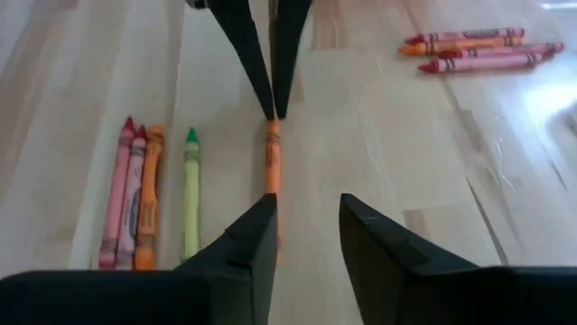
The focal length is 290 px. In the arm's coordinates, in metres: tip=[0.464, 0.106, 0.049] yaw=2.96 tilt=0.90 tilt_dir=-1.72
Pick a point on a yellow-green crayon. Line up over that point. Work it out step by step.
Yellow-green crayon: at (191, 206)
Going straight down, the gripper lands at: (310, 244)
Gap right in the image ≈ -0.063 m
Gap up in the image ≈ 0.018 m
Image right, in the arm's axes = (cos(yaw), sin(yaw)) = (cos(2.96), sin(2.96)) = (-0.984, 0.181)
Image up, in the arm's axes = (-sin(yaw), cos(yaw)) = (-0.181, -0.984)
Move = gap right × image right + gap up × image up = -0.063 × (-0.984, 0.181) + 0.018 × (-0.181, -0.984) = (0.059, -0.029) m
Target = tip + move = (0.464, 0.106) + (0.059, -0.029) = (0.523, 0.077) m
Length of the move = √(0.059² + (-0.029)²) = 0.066 m
Lined up before moving (within 0.02 m)? 0.066 ≥ 0.02, so no
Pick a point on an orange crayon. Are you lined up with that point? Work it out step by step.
Orange crayon: at (427, 48)
Going straight down, the gripper lands at: (310, 244)
Gap right in the image ≈ 0.091 m
Gap up in the image ≈ 0.141 m
Image right, in the arm's axes = (cos(yaw), sin(yaw)) = (cos(2.96), sin(2.96)) = (-0.984, 0.181)
Image up, in the arm's axes = (-sin(yaw), cos(yaw)) = (-0.181, -0.984)
Move = gap right × image right + gap up × image up = 0.091 × (-0.984, 0.181) + 0.141 × (-0.181, -0.984) = (-0.115, -0.122) m
Target = tip + move = (0.464, 0.106) + (-0.115, -0.122) = (0.349, -0.016) m
Length of the move = √((-0.115)² + (-0.122)²) = 0.168 m
Lined up (within 0.02 m)? 0.168 ≥ 0.02, so no
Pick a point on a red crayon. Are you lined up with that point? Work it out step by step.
Red crayon: at (444, 66)
Going straight down, the gripper lands at: (310, 244)
Gap right in the image ≈ 0.098 m
Gap up in the image ≈ 0.123 m
Image right, in the arm's axes = (cos(yaw), sin(yaw)) = (cos(2.96), sin(2.96)) = (-0.984, 0.181)
Image up, in the arm's axes = (-sin(yaw), cos(yaw)) = (-0.181, -0.984)
Move = gap right × image right + gap up × image up = 0.098 × (-0.984, 0.181) + 0.123 × (-0.181, -0.984) = (-0.119, -0.103) m
Target = tip + move = (0.464, 0.106) + (-0.119, -0.103) = (0.345, 0.003) m
Length of the move = √((-0.119)² + (-0.103)²) = 0.157 m
Lined up (within 0.02 m)? 0.157 ≥ 0.02, so no
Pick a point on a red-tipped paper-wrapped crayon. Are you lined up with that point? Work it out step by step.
Red-tipped paper-wrapped crayon: at (509, 32)
Going straight down, the gripper lands at: (310, 244)
Gap right in the image ≈ 0.157 m
Gap up in the image ≈ 0.157 m
Image right, in the arm's axes = (cos(yaw), sin(yaw)) = (cos(2.96), sin(2.96)) = (-0.984, 0.181)
Image up, in the arm's axes = (-sin(yaw), cos(yaw)) = (-0.181, -0.984)
Move = gap right × image right + gap up × image up = 0.157 × (-0.984, 0.181) + 0.157 × (-0.181, -0.984) = (-0.183, -0.126) m
Target = tip + move = (0.464, 0.106) + (-0.183, -0.126) = (0.281, -0.020) m
Length of the move = √((-0.183)² + (-0.126)²) = 0.222 m
Lined up (within 0.02 m)? 0.222 ≥ 0.02, so no
